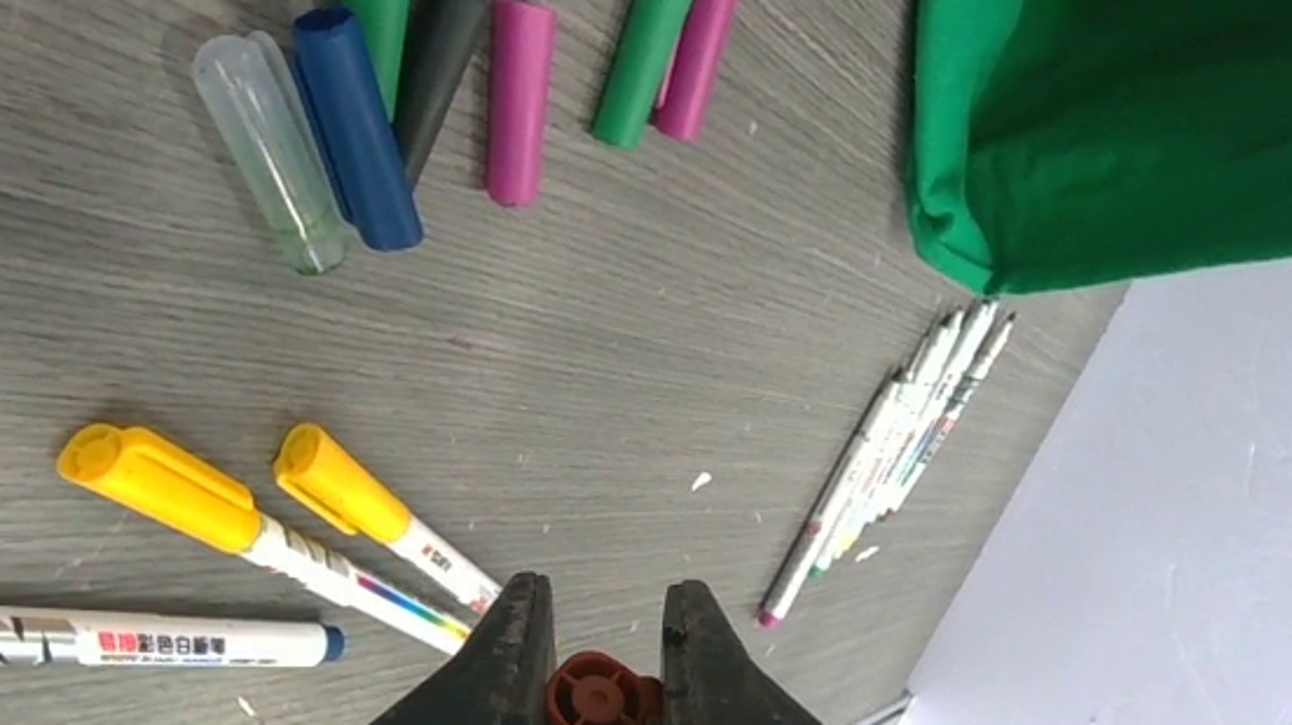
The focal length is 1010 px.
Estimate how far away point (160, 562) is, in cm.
20.3
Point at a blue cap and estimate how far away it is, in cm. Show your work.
Position in the image: (328, 50)
Endpoints: (312, 10), (392, 250)
Apparent span = √((392 - 312)² + (250 - 10)²) = 253 px
Physical span ≈ 4.1 cm
Depth = focal length × physical span / apparent span = 1010 × 4.1 / 253 = 16.4 cm
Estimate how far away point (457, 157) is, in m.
0.21
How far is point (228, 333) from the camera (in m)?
0.19
